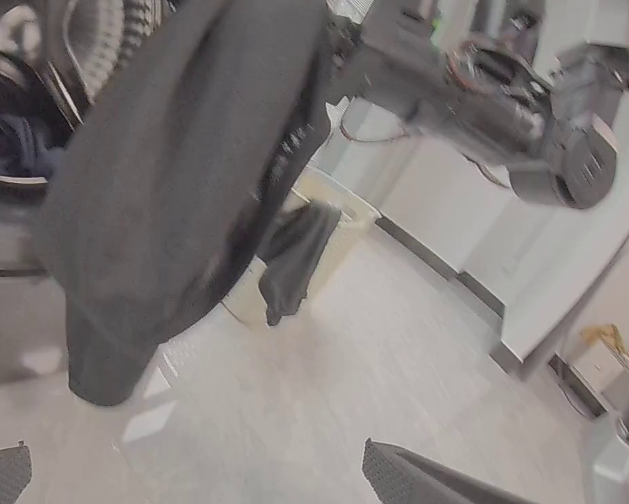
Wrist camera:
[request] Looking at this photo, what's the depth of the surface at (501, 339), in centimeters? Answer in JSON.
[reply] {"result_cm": 175.5}
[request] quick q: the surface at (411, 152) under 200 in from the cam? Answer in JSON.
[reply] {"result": true}
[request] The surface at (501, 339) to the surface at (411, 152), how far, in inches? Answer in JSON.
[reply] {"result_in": 49.7}
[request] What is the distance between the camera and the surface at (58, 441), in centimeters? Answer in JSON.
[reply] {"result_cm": 36.0}
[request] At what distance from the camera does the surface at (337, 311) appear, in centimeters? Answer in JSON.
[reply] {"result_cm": 118.8}
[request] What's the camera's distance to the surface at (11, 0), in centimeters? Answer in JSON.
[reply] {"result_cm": 29.8}
